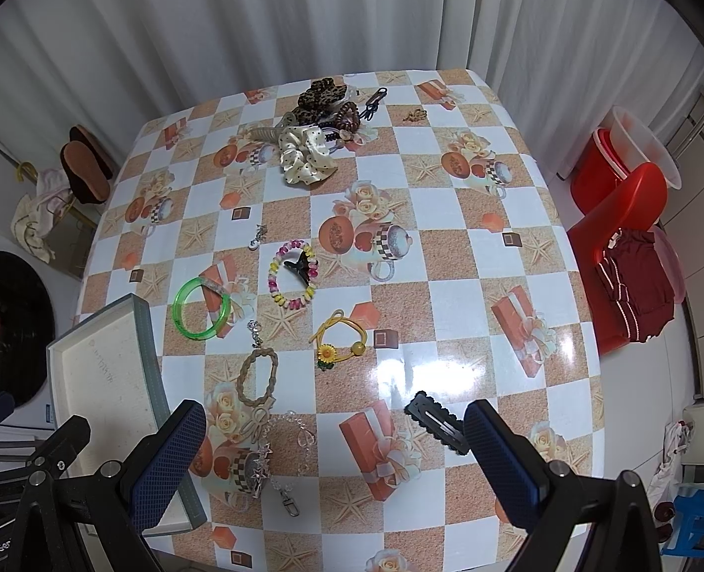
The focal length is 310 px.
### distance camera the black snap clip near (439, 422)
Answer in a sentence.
From the viewpoint of this photo, the black snap clip near (439, 422) is 27 centimeters away.

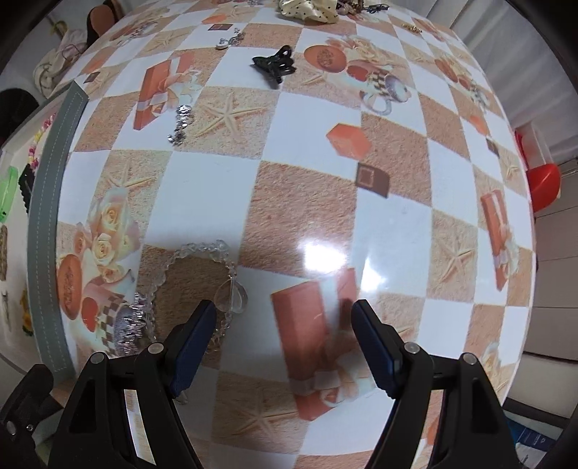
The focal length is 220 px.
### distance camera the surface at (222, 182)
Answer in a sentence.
From the viewpoint of this photo, the surface at (222, 182) is 13 centimeters away.

